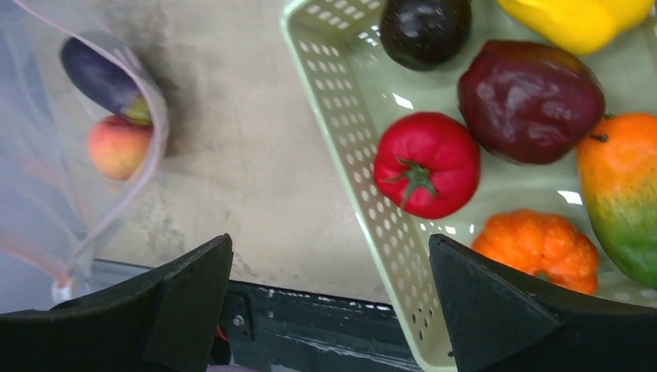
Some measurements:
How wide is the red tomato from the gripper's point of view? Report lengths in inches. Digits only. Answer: 2.9
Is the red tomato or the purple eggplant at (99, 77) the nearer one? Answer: red tomato
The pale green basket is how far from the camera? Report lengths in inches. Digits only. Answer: 11.9
